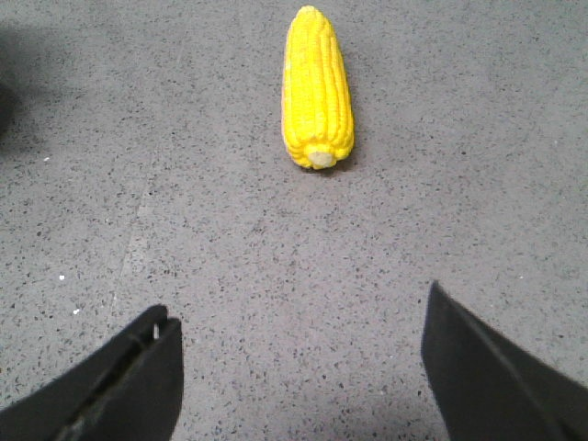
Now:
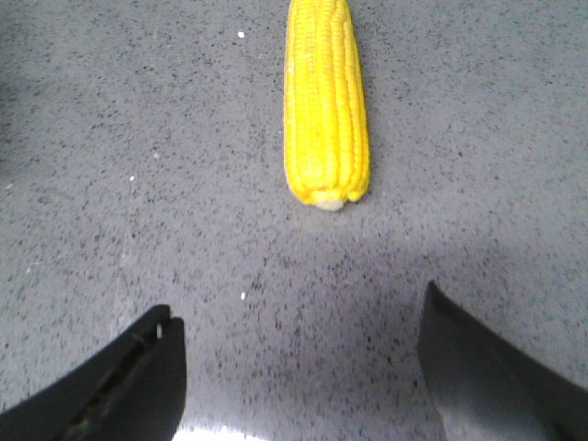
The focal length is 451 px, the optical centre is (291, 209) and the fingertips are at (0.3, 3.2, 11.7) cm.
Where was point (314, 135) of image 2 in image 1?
[306, 100]
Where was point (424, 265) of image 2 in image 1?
[405, 214]
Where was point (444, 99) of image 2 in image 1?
[415, 100]
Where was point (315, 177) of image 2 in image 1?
[307, 129]
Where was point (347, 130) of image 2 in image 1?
[334, 99]
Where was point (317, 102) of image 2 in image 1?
[309, 80]
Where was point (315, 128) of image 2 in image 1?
[307, 96]
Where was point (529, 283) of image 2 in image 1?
[499, 227]
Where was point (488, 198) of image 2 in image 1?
[457, 167]
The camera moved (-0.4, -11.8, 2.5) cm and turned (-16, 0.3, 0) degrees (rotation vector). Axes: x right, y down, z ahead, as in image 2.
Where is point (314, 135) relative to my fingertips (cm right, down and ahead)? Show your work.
In image 1: (306, 100)
Lens distortion: small
Without the rotation = (306, 100) rotated by (16, -0.3, 0) degrees = (305, -47)
Shift in y = -47 - 135 = -182 px
Pixels from centre = -47 - 209 = -256 px
Depth = (focal length * move down - pixels from centre * move ahead) / shift = (451 * (-11.8) - (-256) * 2.5) / (-182) = (-5321.8 - (-640)) / (-182) = -4681.8 / (-182) = 25.7 cm
Right of the camera = (x - centre x) * depth / focal length = (314 - 291) * 25.7 / 451 = 1.3 cm
Down from the camera = (y - centre y) * depth / focal length = (135 - 209) * 25.7 / 451 = -4.2 cm
Offset = (right, down, depth) - fingertips = (1.3, -4.2, 25.7) - (0.3, 3.2, 11.7) = (1.0, -7.4, 14.0) cm
Would the fingertips close on that exact spot? no
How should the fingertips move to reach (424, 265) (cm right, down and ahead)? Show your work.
In image 1: (405, 214)
Lens distortion: small
Without the rotation = (405, 214) rotated by (16, -0.3, 0) degrees = (407, 85)
Shift in y = 85 - 265 = -180 px
Pixels from centre = 85 - 209 = -124 px
Depth = (focal length * move down - pixels from centre * move ahead) / shift = (451 * (-11.8) - (-124) * 2.5) / (-180) = (-5321.8 - (-310)) / (-180) = -5011.8 / (-180) = 27.8 cm
Right of the camera = (x - centre x) * depth / focal length = (424 - 291) * 27.8 / 451 = 8.2 cm
Down from the camera = (y - centre y) * depth / focal length = (265 - 209) * 27.8 / 451 = 3.5 cm
Offset = (right, down, depth) - fingertips = (8.2, 3.5, 27.8) - (0.3, 3.2, 11.7) = (7.9, 0.3, 16.1) cm
Would the fingertips close on that exact spot? no
